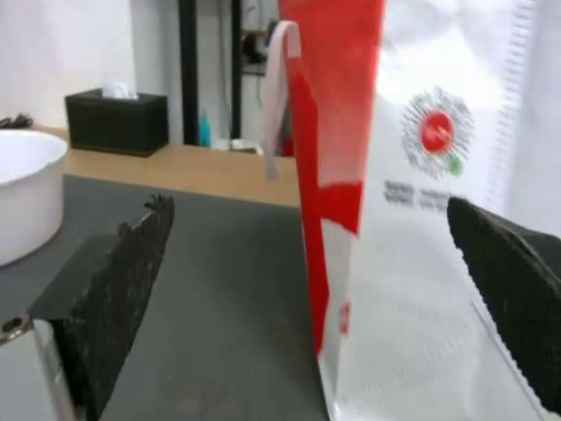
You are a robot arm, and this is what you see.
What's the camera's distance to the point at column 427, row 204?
About 228 millimetres.
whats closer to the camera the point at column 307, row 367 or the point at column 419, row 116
The point at column 419, row 116.
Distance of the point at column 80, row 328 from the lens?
About 74 millimetres.
